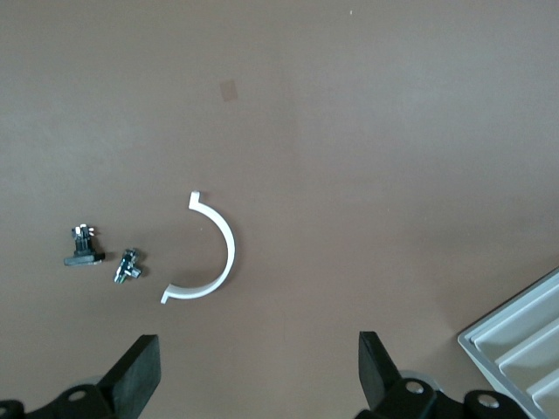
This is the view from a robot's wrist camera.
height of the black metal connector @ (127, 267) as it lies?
1.6 centimeters
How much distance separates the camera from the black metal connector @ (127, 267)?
55.2 centimeters
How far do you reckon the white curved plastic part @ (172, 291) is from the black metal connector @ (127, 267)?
8.3 centimeters
